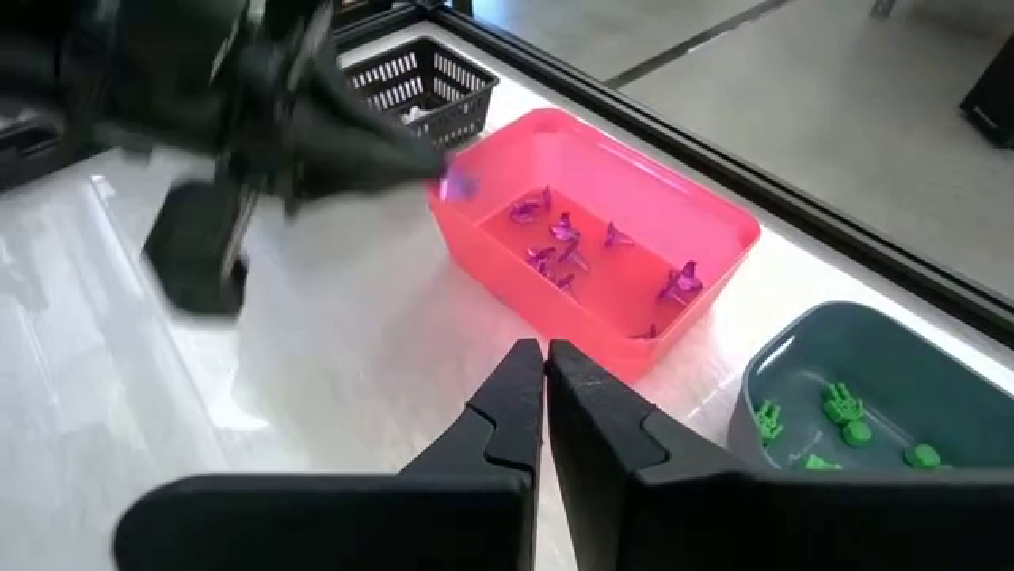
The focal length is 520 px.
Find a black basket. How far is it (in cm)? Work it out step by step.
Location: (417, 76)
Edges: (371, 57), (483, 122)
Size in the image = sqrt((483 - 371)^2 + (122 - 57)^2) = 129 px
True size: about 11.9 cm
Distance from the camera = focal length * true size / size in the image = 520 * 11.9 / 129 = 48.0 cm
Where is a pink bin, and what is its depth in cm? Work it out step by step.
Location: (610, 184)
Edges: (531, 322), (631, 149)
Size in the image = sqrt((631 - 531)^2 + (322 - 149)^2) = 200 px
True size: about 13.7 cm
Distance from the camera = focal length * true size / size in the image = 520 * 13.7 / 200 = 35.6 cm
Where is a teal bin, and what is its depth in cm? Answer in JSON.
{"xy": [935, 405], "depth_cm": 26.3}
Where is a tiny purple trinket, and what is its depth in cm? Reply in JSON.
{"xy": [618, 238], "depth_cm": 37.9}
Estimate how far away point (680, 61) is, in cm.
212.3
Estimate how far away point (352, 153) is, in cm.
23.3
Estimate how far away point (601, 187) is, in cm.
38.1
